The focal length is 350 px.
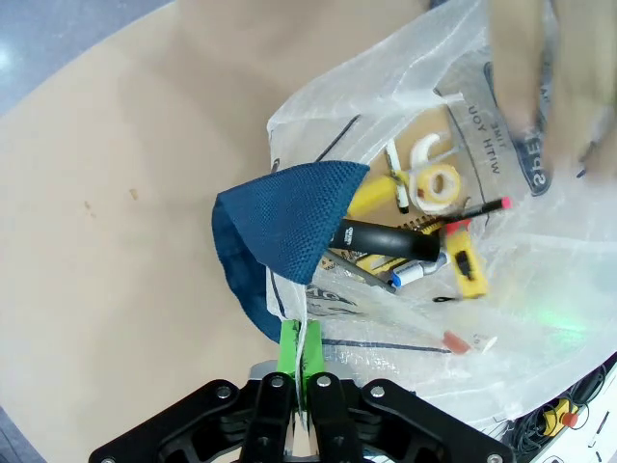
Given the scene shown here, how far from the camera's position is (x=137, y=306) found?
34.8cm

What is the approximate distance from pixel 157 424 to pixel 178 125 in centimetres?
32.6

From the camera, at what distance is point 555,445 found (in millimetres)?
643

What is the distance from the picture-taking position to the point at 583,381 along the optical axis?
0.687 meters

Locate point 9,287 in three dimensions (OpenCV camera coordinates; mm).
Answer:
(-367, 63, 311)

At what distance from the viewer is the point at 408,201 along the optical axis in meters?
0.372

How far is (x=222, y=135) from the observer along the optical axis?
35.3cm

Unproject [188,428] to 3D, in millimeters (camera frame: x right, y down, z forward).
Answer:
(-33, 54, 83)

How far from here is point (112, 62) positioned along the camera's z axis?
318 millimetres

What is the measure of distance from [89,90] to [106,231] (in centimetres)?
16.4

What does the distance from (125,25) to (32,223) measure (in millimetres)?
255

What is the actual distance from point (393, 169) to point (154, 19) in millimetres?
327

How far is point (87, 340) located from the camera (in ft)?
1.107

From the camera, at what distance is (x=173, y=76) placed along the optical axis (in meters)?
0.335

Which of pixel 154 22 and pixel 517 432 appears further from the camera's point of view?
pixel 517 432

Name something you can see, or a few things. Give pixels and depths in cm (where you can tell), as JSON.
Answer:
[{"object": "yellow cutter", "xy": [469, 273]}, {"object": "black marker", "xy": [386, 238], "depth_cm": 33.8}]
